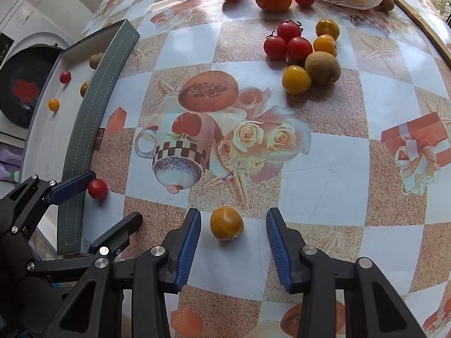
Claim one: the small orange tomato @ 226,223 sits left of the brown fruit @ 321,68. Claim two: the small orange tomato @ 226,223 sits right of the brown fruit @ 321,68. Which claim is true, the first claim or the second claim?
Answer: The first claim
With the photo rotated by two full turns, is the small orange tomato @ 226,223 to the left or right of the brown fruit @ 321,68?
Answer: Left
